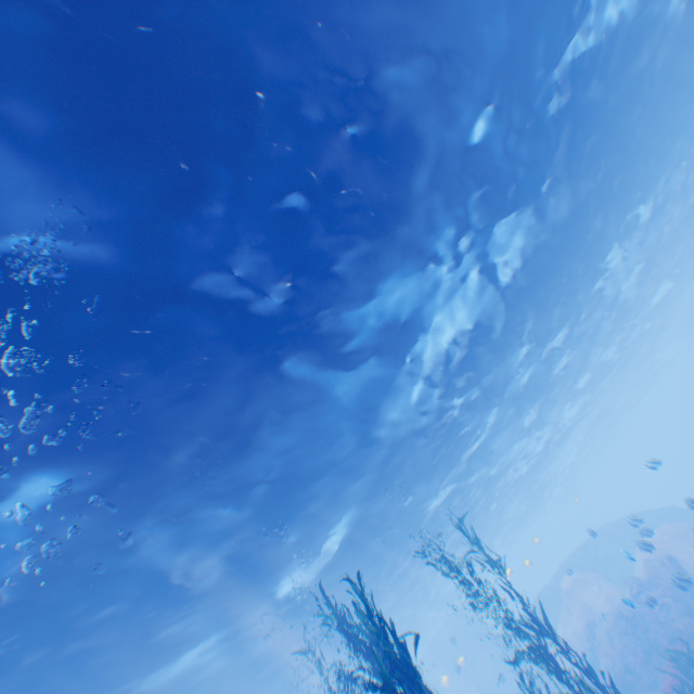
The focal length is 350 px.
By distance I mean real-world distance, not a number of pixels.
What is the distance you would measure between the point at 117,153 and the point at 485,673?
4500 cm

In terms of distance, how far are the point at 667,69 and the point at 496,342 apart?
13.0 m

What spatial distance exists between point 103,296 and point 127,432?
137 inches

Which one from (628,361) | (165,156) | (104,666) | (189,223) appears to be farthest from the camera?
(628,361)

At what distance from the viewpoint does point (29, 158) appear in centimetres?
538

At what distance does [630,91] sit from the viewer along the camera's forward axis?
1366cm

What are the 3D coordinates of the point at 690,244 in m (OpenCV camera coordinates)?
(28.45, -8.49, 28.77)

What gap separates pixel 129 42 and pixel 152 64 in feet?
1.17

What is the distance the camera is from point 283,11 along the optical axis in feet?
20.7

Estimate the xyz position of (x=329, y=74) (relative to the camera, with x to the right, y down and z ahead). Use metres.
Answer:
(-0.37, -5.67, 7.22)

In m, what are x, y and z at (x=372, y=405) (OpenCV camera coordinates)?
(1.00, 2.29, 13.68)

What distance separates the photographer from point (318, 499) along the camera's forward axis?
14664 mm

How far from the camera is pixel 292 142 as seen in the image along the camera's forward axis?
7.44 m

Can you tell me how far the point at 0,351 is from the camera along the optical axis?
20.6 ft

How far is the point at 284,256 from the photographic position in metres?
8.58

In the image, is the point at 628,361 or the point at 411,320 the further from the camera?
the point at 628,361

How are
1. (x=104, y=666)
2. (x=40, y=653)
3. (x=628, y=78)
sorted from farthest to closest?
(x=628, y=78) > (x=104, y=666) > (x=40, y=653)

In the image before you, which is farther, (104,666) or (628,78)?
(628,78)

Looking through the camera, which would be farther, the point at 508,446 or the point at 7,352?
the point at 508,446

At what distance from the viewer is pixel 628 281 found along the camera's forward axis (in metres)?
24.2

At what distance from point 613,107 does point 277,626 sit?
28.1m

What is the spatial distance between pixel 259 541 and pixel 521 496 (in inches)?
1316

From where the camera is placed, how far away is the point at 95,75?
211 inches
